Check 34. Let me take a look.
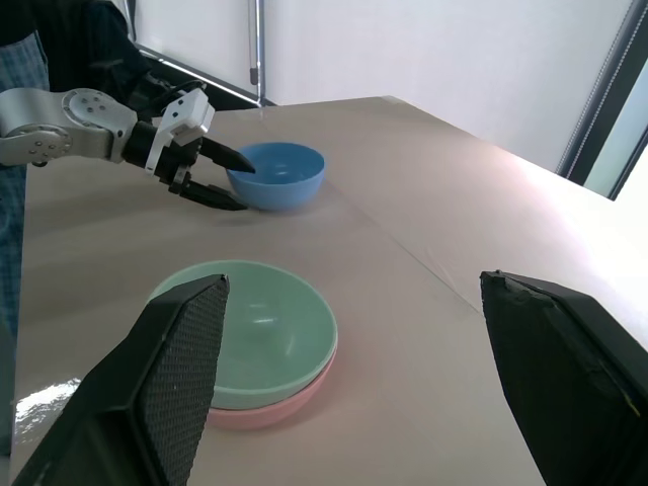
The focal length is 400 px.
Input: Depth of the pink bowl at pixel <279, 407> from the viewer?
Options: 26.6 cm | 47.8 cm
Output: 26.6 cm
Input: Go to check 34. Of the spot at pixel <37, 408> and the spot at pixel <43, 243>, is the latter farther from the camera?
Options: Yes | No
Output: Yes
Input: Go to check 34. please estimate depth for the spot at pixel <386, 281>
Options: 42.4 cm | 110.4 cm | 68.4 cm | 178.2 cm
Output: 42.4 cm
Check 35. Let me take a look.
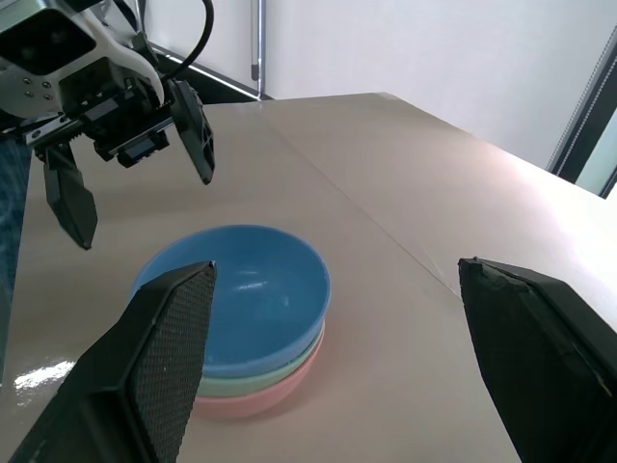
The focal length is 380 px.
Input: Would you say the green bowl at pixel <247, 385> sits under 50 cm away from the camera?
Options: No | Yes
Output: Yes
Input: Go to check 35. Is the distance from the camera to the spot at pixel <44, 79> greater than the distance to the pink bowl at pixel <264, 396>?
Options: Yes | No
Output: No
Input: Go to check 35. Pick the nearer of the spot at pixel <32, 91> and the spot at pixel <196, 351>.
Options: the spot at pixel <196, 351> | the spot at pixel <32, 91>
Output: the spot at pixel <196, 351>
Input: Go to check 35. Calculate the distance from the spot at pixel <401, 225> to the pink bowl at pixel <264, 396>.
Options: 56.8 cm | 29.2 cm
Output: 29.2 cm
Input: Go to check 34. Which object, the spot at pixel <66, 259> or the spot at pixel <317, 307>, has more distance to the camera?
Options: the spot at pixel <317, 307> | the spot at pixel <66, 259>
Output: the spot at pixel <66, 259>
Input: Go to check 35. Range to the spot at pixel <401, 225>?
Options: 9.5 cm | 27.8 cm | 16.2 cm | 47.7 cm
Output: 47.7 cm
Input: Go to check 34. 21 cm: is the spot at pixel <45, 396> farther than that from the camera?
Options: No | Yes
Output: Yes
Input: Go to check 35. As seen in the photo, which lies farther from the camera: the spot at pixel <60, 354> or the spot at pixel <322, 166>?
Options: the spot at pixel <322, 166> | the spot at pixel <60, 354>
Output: the spot at pixel <322, 166>
